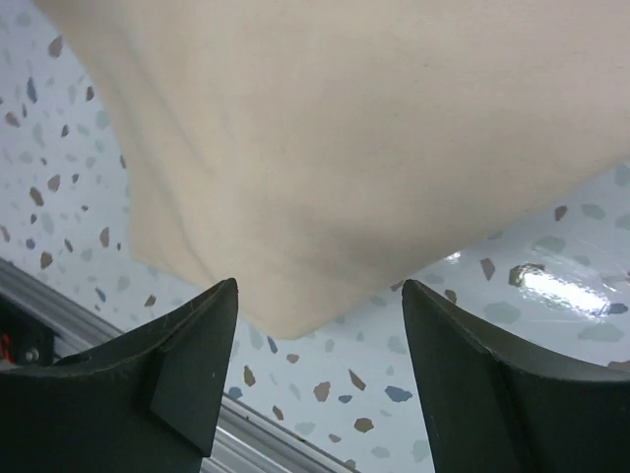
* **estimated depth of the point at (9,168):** 383 millimeters.
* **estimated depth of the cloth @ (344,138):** 190 millimeters.
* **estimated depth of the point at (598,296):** 209 millimeters.
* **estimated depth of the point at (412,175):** 185 millimeters.
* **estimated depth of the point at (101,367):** 67 millimeters.
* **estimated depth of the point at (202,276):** 300 millimeters.
